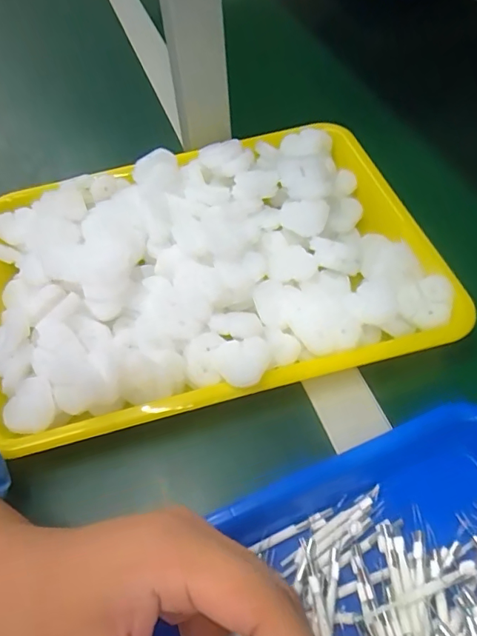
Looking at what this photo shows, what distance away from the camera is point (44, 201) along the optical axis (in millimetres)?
412

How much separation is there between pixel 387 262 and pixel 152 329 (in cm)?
18.0

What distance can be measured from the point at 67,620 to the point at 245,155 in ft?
1.14

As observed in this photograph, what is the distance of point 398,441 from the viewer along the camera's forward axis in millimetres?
282

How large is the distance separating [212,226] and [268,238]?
51mm

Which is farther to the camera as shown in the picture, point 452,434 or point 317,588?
point 452,434

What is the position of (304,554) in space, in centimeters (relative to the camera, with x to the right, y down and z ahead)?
(3.5, 12.7, 26.0)

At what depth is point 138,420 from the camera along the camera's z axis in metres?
0.30

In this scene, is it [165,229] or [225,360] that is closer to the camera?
[225,360]

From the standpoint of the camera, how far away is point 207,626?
20.4cm

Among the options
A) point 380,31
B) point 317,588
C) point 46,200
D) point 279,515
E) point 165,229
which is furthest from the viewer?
point 380,31

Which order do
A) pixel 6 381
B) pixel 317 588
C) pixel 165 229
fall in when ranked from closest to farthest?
pixel 317 588
pixel 6 381
pixel 165 229

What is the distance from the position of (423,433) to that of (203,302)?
0.524 ft

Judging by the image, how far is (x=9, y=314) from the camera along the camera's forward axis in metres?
0.34

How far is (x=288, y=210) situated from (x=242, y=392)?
0.16 m

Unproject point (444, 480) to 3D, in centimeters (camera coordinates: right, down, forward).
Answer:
(12.0, 9.5, 28.9)

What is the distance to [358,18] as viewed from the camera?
757 mm

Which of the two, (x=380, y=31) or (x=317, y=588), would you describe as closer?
(x=317, y=588)

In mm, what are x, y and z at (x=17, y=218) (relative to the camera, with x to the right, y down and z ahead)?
(-186, -84, 405)

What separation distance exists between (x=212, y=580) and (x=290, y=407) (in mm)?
169

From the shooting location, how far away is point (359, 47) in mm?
778

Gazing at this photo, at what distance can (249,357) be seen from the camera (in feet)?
1.04

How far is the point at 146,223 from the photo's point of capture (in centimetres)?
37.7
